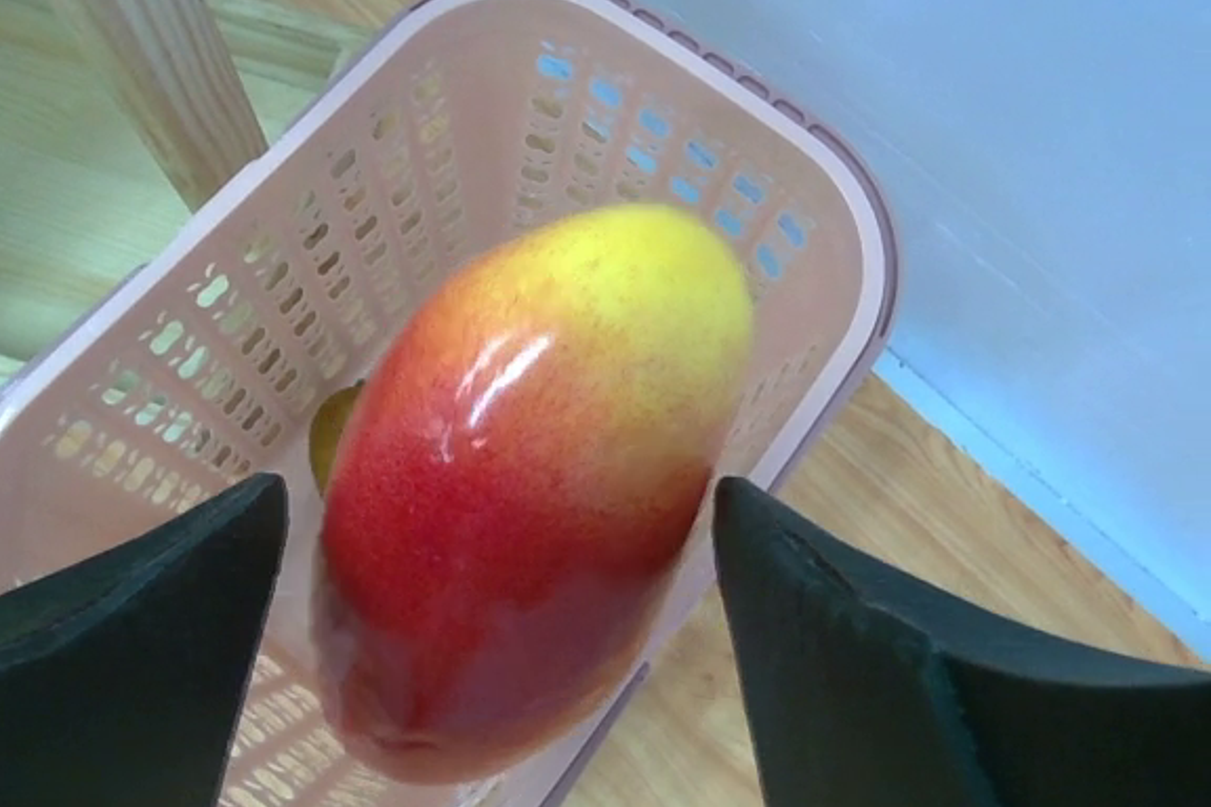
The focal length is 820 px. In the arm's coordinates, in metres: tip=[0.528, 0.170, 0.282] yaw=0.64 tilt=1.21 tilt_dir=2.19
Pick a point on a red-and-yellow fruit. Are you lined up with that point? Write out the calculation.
Red-and-yellow fruit: pixel (530, 446)
Going straight down, the gripper lands at: (496, 497)
Gap right in the image: about 0.005 m
Gap up in the image: about 0.004 m
Image right, in the arm's axes = (cos(yaw), sin(yaw)) = (cos(0.64), sin(0.64)) = (0.802, 0.597)
Image up, in the arm's axes = (-sin(yaw), cos(yaw)) = (-0.597, 0.802)
Move = gap right * image right + gap up * image up = 0.005 * (0.802, 0.597) + 0.004 * (-0.597, 0.802) = (0.002, 0.006) m
Goal = tip + move = (0.528, 0.170) + (0.002, 0.006) = (0.530, 0.176) m
Distance to move = sqrt(0.002^2 + 0.006^2) = 0.006 m
Lined up (within 0.02 m)? 0.006 < 0.02, so yes
